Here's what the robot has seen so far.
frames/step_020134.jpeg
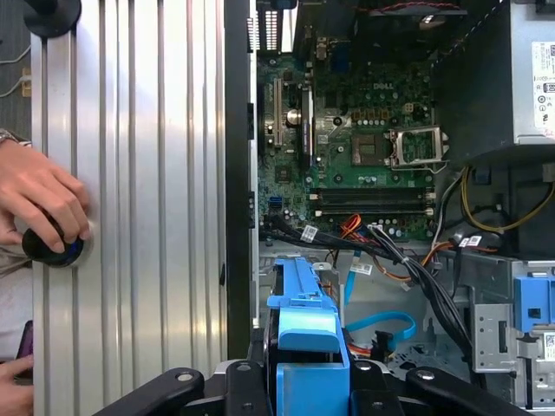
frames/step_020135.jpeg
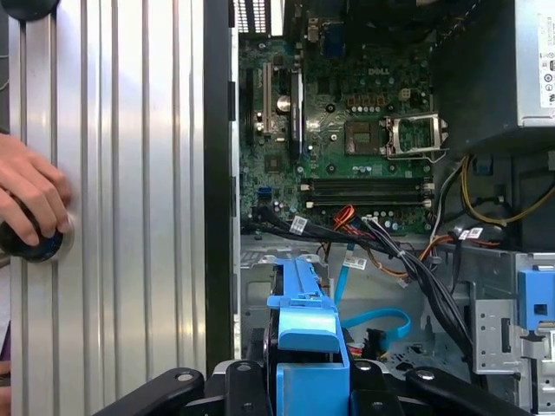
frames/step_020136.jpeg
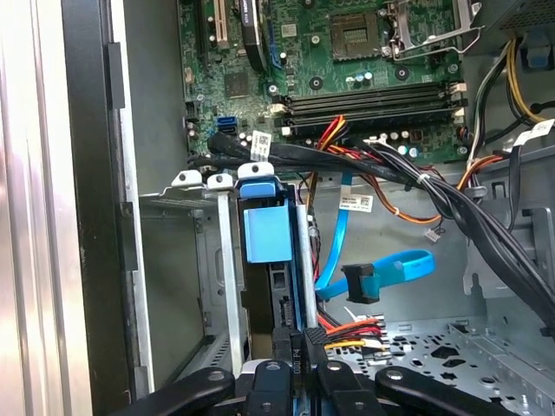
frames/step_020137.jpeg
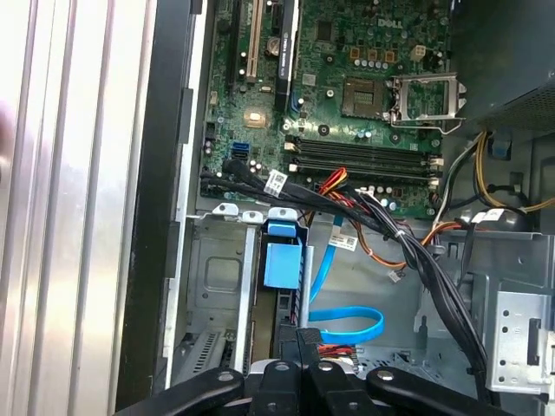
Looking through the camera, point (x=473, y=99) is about 319 mm away.
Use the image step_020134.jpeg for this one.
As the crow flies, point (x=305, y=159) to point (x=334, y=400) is 300 mm.
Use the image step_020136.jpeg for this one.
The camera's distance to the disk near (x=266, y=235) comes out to 165 mm.
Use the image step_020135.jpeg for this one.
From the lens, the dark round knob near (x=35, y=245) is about 384 mm away.
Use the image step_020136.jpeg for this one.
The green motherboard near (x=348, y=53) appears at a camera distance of 301 mm.
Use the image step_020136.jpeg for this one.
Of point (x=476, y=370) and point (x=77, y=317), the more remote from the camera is point (x=77, y=317).
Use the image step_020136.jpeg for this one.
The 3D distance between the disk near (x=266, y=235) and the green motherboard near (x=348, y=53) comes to 214 mm.
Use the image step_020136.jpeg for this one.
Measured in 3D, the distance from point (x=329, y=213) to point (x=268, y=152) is 106 mm.
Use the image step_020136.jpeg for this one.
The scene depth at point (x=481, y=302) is 303 mm.
